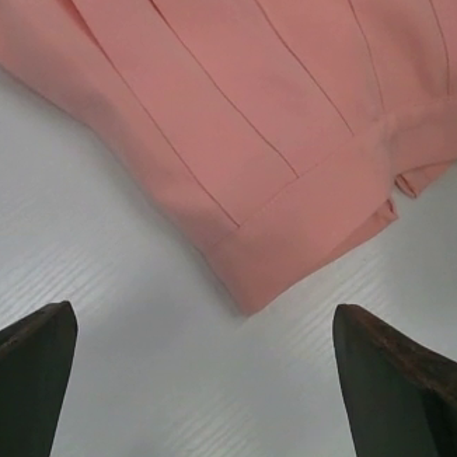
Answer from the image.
The gap between the jaw tips and the cloth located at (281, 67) is about 19 cm.
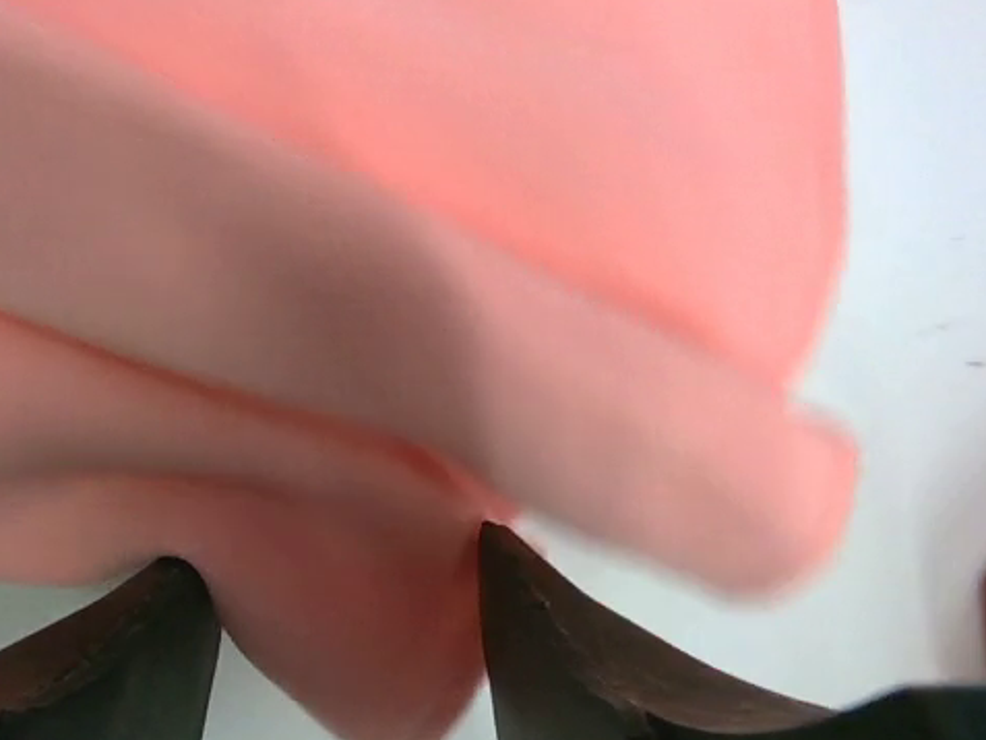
The gap between the jaw tips and the cloth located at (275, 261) is about 5 cm.
